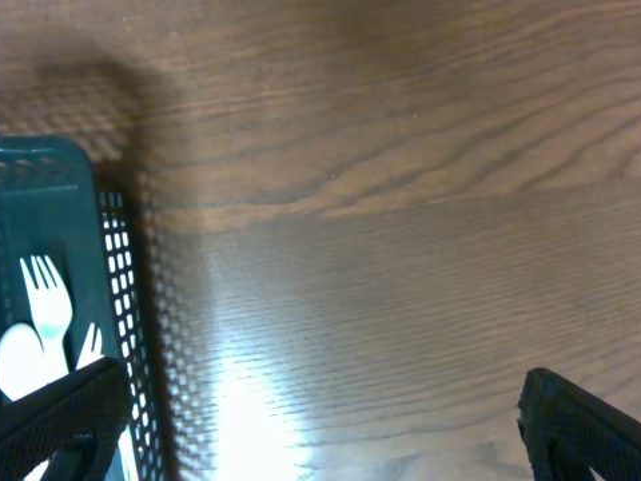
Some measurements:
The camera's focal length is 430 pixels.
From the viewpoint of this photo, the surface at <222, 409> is 31 cm away.
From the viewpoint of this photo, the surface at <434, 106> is 30 cm away.
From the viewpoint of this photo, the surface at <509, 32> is 30 cm away.
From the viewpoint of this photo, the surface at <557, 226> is 31 cm away.
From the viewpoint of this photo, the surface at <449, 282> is 31 cm away.
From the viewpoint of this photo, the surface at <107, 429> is 9 cm away.
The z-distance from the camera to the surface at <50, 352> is 28 cm.
